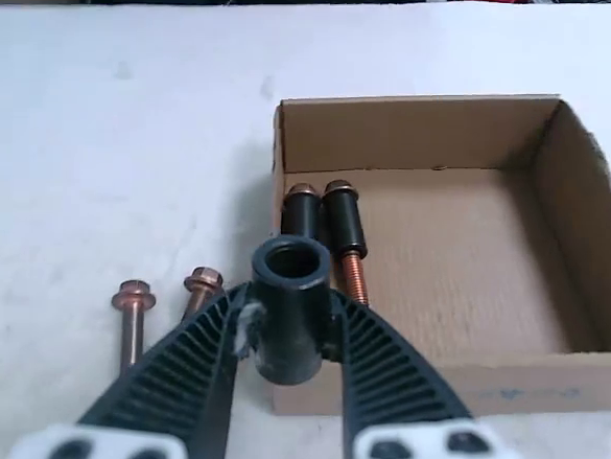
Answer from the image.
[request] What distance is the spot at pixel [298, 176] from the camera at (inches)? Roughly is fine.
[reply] 12in
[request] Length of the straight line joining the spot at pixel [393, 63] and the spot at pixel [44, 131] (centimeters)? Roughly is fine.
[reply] 27cm
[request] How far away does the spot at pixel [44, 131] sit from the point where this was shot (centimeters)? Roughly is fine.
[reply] 34cm
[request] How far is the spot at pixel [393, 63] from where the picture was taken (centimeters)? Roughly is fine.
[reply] 38cm
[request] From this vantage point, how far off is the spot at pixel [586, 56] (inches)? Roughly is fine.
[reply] 15in
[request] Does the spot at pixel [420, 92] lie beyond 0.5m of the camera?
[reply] no
